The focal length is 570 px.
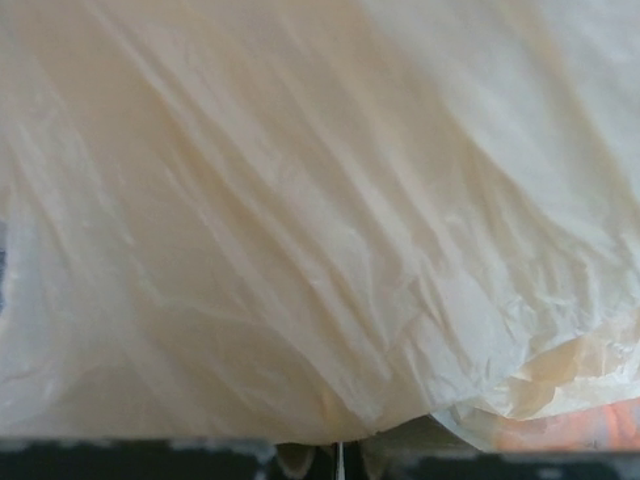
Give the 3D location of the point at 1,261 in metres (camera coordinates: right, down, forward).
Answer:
(-0.085, 0.006, 0.156)

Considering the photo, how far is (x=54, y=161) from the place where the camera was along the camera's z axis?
0.334ft

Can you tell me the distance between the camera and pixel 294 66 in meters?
0.094

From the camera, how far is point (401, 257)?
0.313 ft

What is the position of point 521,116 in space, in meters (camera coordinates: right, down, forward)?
(0.034, -0.021, 0.094)

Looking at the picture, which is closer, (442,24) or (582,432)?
(442,24)

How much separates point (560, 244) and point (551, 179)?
0.012 meters

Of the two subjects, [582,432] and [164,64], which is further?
[582,432]

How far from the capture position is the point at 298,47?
9.4cm

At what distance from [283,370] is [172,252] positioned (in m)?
0.028

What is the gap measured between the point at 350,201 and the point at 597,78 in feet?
0.150

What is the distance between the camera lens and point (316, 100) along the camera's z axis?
0.095m

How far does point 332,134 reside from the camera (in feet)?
0.311

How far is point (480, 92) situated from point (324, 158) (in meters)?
0.028

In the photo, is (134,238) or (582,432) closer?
(134,238)

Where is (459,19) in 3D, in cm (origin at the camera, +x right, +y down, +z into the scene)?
(2.2, -3.5, 9.1)

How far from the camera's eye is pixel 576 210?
9.8 centimetres

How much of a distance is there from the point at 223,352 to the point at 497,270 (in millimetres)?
50

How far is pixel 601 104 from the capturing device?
0.094 meters

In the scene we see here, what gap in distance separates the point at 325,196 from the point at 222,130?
0.80 inches

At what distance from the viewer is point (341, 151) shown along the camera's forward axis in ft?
0.311
